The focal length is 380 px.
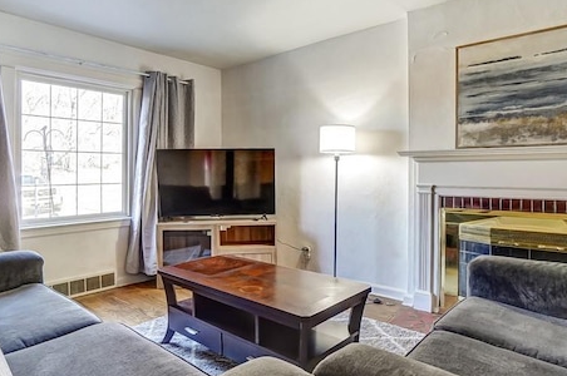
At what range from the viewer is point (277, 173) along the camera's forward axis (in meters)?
4.11

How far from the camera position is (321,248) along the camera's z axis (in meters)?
3.75

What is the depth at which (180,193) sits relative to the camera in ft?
12.1

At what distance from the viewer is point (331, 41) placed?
3.60m

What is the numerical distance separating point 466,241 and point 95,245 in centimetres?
314

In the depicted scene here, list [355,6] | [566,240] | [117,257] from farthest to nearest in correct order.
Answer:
[117,257]
[355,6]
[566,240]

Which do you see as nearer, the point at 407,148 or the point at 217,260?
the point at 217,260

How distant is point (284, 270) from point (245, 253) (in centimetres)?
131

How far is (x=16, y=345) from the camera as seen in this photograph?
53.3 inches

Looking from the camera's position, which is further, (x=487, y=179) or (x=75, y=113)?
(x=75, y=113)

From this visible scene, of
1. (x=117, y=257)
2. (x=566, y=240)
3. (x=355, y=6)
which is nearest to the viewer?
(x=566, y=240)

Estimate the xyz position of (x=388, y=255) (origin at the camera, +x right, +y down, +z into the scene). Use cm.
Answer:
(90, 58, 330)

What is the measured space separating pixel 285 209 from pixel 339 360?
10.1ft

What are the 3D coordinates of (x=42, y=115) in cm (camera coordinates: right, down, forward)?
(-208, -62, 315)

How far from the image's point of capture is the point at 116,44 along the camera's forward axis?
353cm

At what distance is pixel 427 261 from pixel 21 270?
8.92 ft

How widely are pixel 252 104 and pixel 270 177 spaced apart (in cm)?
98

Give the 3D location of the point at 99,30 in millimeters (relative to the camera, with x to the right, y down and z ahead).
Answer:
(-1610, -1375, 3227)

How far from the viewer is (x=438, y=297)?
294 cm

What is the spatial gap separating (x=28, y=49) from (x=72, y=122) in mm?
664

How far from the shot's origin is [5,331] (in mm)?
1439

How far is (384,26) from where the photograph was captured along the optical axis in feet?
10.7

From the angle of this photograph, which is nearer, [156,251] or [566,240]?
[566,240]
